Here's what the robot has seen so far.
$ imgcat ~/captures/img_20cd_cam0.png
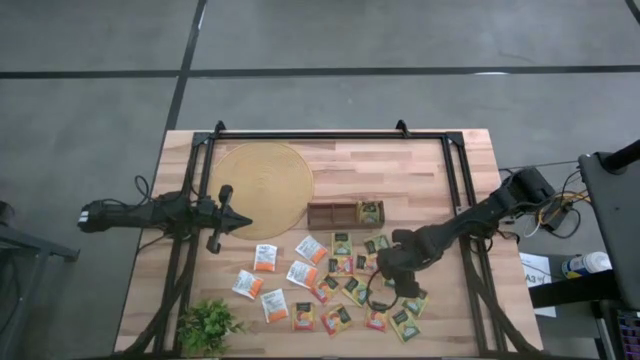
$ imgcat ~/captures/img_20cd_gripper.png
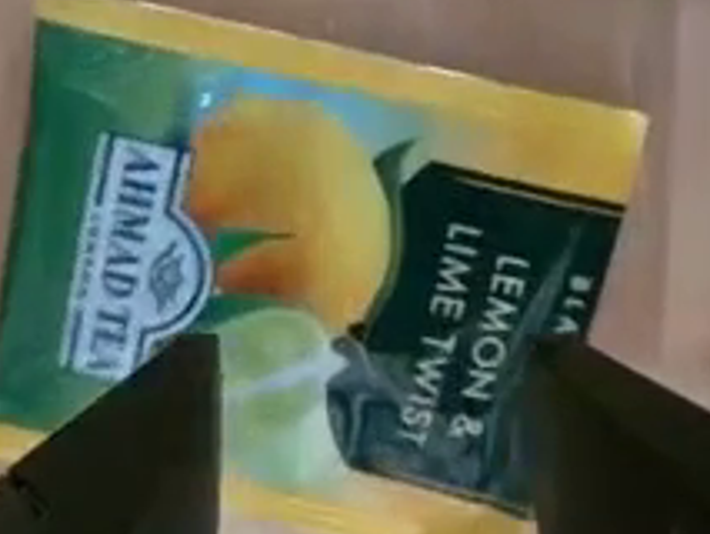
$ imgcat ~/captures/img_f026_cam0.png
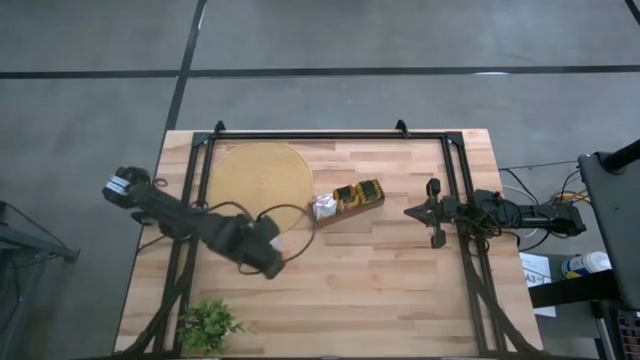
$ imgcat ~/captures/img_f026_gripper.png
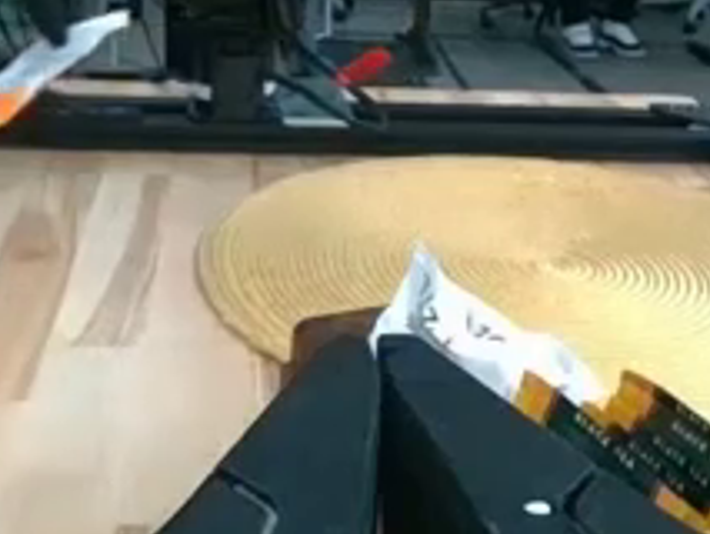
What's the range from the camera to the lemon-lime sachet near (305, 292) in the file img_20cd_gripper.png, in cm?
Depth: 14.1 centimetres.
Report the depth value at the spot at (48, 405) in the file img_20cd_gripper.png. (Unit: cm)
That's 14.7 centimetres.
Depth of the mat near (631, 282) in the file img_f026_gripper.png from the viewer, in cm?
Looks like 57.1 centimetres.
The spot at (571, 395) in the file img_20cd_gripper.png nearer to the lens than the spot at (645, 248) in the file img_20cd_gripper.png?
Yes.
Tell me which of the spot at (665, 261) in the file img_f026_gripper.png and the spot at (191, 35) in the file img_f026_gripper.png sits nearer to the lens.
I'd say the spot at (665, 261) in the file img_f026_gripper.png.
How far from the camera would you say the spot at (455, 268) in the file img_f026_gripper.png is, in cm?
57.4 centimetres.
